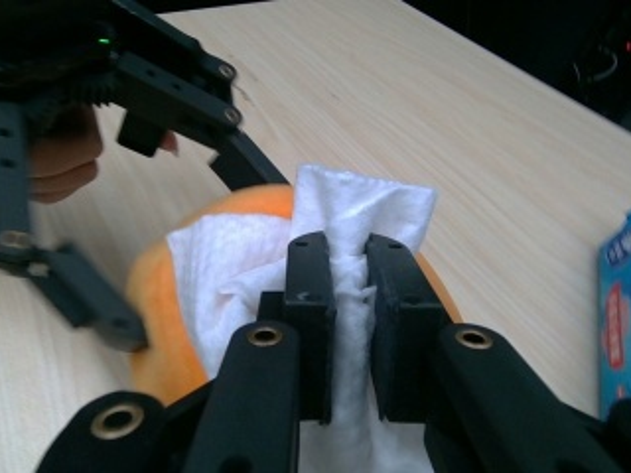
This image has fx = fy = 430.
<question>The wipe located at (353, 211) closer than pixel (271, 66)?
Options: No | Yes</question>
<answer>Yes</answer>
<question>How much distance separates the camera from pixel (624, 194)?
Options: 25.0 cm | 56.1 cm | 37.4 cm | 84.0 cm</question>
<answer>37.4 cm</answer>
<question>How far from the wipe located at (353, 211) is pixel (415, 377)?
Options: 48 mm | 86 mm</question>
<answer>48 mm</answer>
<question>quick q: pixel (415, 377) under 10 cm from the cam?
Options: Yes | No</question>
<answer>Yes</answer>
